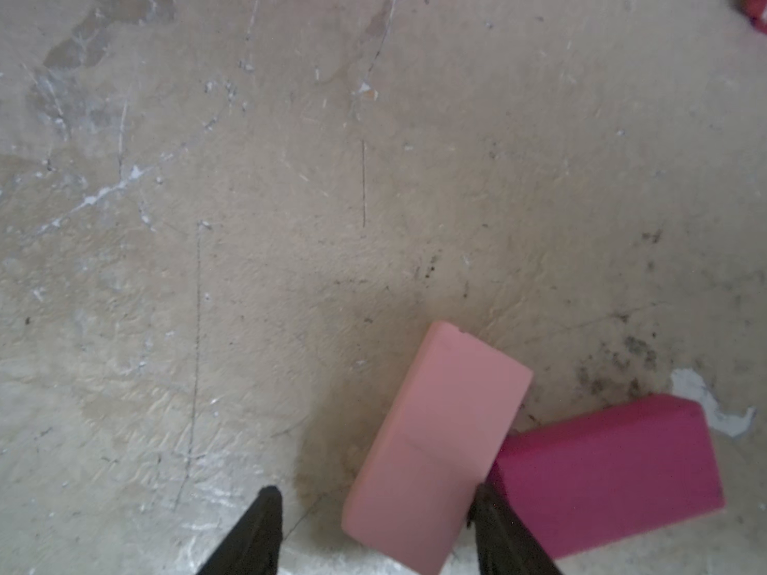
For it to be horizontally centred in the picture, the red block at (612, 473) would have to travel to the left.
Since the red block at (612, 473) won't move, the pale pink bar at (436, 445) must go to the right in the image to meet it.
